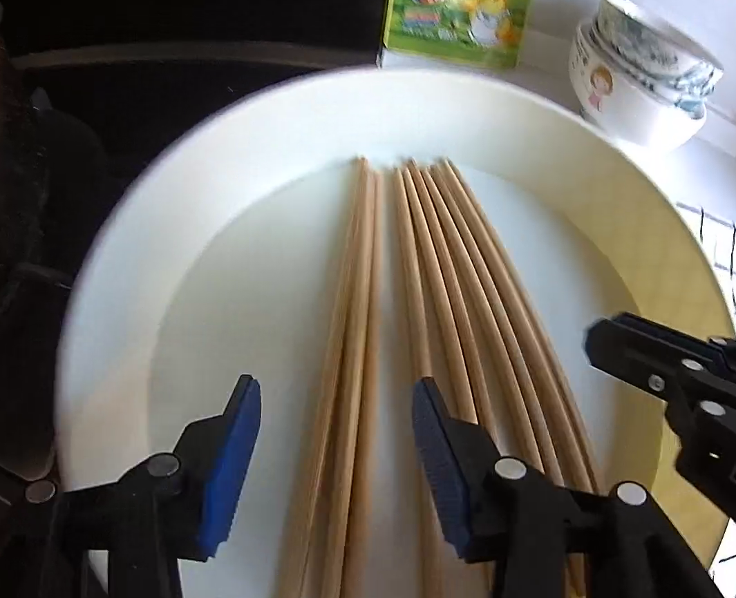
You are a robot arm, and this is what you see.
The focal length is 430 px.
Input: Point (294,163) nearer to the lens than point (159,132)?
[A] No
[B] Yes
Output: B
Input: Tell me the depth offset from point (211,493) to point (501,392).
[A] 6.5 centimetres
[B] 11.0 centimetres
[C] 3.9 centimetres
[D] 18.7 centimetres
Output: B
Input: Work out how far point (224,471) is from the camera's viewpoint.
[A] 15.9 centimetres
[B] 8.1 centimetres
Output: B
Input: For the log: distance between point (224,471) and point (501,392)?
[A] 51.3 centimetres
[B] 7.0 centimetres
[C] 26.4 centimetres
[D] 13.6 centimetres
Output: D
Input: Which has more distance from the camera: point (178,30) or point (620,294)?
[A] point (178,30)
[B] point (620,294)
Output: A
